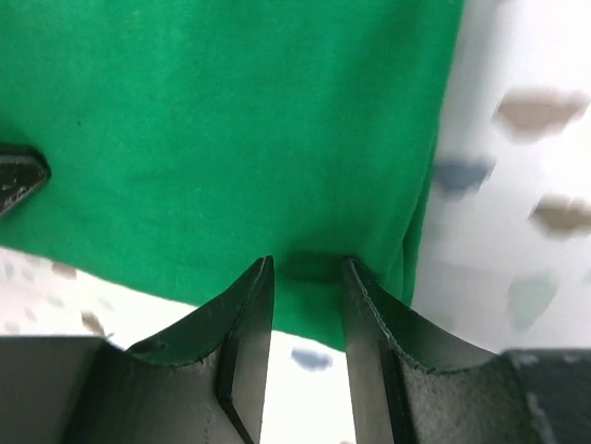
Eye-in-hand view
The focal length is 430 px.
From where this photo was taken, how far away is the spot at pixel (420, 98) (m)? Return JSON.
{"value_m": 0.115}

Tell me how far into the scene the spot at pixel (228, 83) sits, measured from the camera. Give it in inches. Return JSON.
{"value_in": 5.5}

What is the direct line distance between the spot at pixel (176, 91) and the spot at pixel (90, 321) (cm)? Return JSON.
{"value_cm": 16.5}

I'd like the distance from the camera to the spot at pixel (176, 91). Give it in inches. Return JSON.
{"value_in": 5.8}

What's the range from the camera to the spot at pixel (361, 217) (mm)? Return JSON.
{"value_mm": 139}

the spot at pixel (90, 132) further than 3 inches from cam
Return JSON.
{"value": true}

